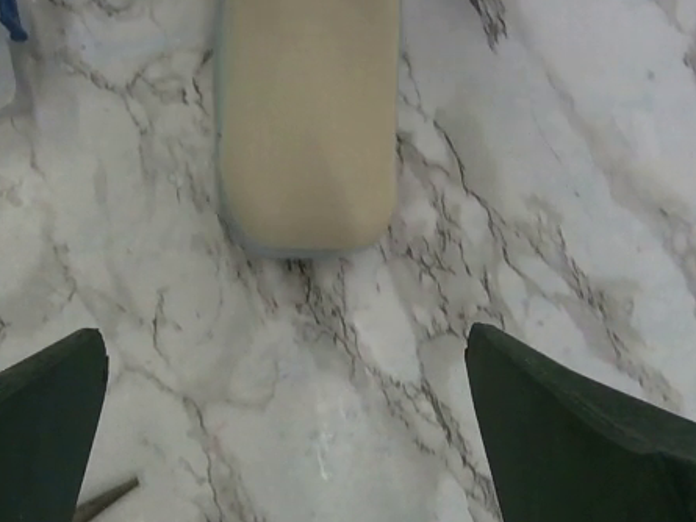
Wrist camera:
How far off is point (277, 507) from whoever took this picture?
Approx. 27.8 cm.

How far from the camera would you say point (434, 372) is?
Approx. 29.2 cm.

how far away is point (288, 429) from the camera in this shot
Approx. 28.0 cm.

